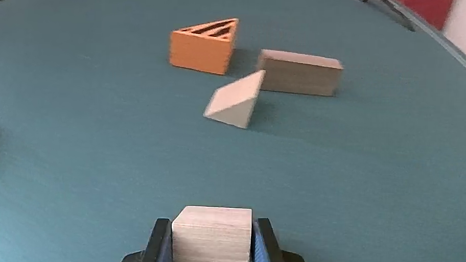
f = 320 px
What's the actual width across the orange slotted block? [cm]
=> 4.5
